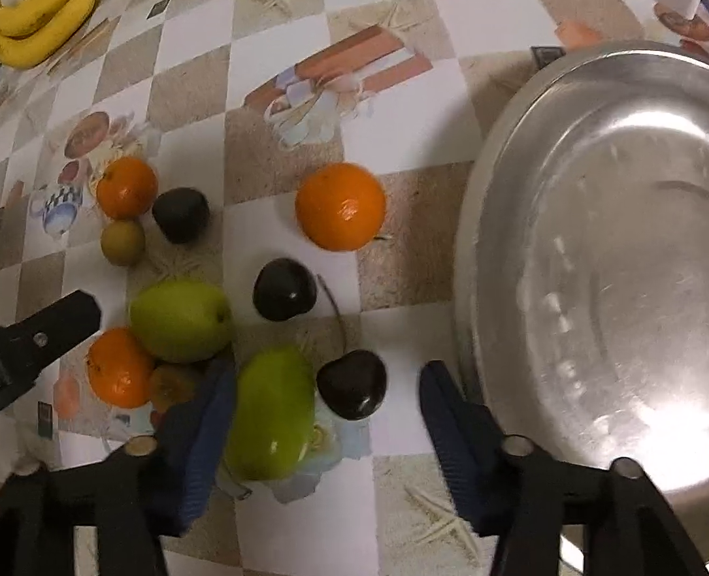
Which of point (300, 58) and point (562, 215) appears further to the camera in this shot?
point (300, 58)

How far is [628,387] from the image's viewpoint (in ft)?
0.447

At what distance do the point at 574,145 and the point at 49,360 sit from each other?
0.231m

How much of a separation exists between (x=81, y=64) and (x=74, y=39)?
83 millimetres

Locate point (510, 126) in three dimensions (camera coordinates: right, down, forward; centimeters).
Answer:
(6.0, -6.0, 13.5)

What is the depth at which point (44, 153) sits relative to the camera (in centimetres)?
25.2

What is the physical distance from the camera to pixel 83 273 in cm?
21.3

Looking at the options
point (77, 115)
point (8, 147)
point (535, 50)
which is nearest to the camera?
point (535, 50)

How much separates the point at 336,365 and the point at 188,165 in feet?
0.471

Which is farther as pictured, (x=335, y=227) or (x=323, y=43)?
(x=323, y=43)

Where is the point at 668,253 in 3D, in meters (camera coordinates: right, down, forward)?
(0.143, -0.013, 0.140)

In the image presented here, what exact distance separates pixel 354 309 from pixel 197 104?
0.527 feet

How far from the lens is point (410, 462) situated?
0.499ft

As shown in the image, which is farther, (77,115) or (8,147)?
(8,147)

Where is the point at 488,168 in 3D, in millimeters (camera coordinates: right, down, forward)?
(49, -42, 134)

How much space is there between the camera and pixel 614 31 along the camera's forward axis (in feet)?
0.533

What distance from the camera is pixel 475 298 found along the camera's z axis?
12.8cm

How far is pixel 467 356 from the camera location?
0.125 m

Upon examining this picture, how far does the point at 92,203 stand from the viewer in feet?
0.730

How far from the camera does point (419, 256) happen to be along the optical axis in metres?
0.168

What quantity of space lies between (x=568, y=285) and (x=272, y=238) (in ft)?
0.442

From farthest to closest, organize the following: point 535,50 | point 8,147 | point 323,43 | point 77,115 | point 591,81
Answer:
1. point 8,147
2. point 77,115
3. point 323,43
4. point 535,50
5. point 591,81

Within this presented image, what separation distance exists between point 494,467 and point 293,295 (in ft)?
0.344
